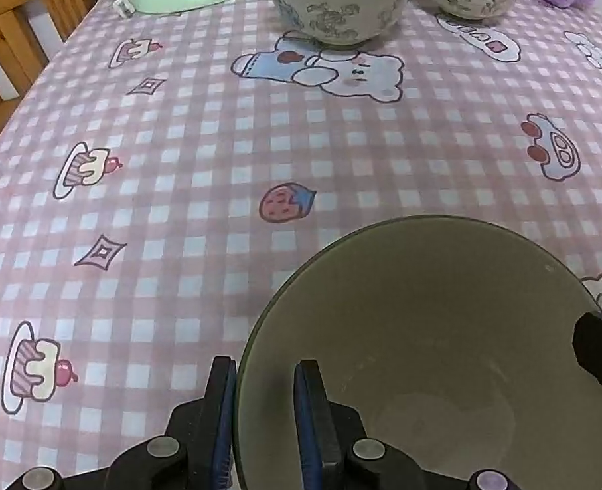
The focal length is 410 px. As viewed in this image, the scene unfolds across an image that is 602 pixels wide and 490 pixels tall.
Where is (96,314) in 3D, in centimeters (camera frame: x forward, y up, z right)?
(19.6, -3.7, -10.9)

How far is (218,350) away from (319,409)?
0.339 feet

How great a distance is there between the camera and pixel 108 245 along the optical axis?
0.721ft

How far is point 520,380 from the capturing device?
0.134 m

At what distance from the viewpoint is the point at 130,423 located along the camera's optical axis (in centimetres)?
16.6

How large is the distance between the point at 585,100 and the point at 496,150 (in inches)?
5.69

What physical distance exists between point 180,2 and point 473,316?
0.419 metres

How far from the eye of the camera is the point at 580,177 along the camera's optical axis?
0.234 m

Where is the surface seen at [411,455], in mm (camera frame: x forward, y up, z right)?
(139, -80, 45)

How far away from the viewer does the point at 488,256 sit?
0.135 meters

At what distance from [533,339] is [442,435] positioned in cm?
5.0

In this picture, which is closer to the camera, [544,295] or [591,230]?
[544,295]

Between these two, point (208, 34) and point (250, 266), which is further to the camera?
point (208, 34)

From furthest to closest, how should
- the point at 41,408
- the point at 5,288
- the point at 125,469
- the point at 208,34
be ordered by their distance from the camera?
the point at 208,34 > the point at 5,288 > the point at 41,408 > the point at 125,469

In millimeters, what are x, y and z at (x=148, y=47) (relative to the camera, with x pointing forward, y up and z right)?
(339, 192, -142)

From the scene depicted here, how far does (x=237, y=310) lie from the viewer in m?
0.196

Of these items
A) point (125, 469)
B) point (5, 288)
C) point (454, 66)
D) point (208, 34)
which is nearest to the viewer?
point (125, 469)

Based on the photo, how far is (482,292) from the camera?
139 mm

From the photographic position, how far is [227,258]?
211 millimetres

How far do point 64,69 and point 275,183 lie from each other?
0.283m

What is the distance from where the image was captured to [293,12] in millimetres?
268

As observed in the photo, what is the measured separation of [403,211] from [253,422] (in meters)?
0.153

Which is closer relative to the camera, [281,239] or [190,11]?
[281,239]
